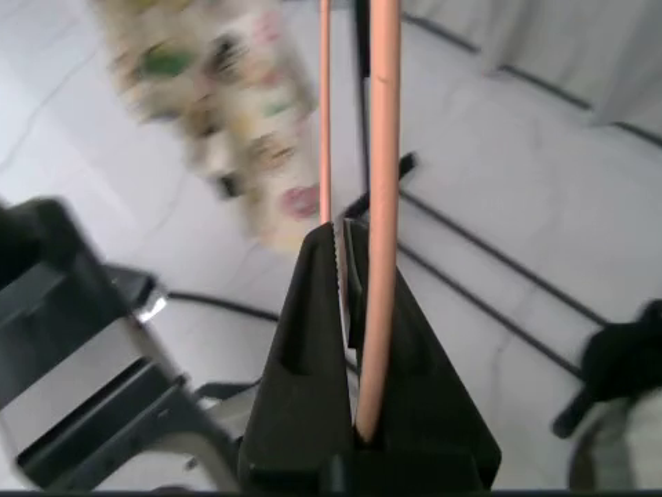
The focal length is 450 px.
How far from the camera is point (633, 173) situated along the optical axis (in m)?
1.28

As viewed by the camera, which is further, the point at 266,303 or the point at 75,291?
the point at 266,303

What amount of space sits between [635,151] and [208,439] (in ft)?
4.63

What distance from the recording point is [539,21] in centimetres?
136.8

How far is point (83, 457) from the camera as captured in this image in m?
0.37

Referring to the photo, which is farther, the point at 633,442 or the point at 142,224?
the point at 142,224

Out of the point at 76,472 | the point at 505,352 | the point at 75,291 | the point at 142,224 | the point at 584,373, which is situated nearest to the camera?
the point at 76,472

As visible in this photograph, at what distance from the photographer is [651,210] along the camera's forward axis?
121.4cm

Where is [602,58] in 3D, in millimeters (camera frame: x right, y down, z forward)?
(755, -531, 1292)

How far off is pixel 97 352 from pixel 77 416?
5.6cm

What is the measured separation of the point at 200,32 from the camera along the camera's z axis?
0.43 metres

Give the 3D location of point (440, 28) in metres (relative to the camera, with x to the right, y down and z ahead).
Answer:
(0.393, -0.796, 1.640)

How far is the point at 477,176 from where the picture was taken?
1.34m

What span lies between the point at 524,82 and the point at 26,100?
1914 millimetres

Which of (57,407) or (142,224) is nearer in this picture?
(57,407)

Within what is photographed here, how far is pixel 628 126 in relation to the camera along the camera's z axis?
133.6 cm

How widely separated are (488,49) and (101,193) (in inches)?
53.28

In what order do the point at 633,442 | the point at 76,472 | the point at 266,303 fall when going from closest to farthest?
the point at 76,472 < the point at 633,442 < the point at 266,303

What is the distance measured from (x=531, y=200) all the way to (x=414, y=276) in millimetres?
403

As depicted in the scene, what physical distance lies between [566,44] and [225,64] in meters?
1.27

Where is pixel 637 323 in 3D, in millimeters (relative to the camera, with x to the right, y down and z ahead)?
(431, 106, 655)

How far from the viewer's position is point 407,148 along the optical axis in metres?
1.42

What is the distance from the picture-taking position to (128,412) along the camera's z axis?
384 mm
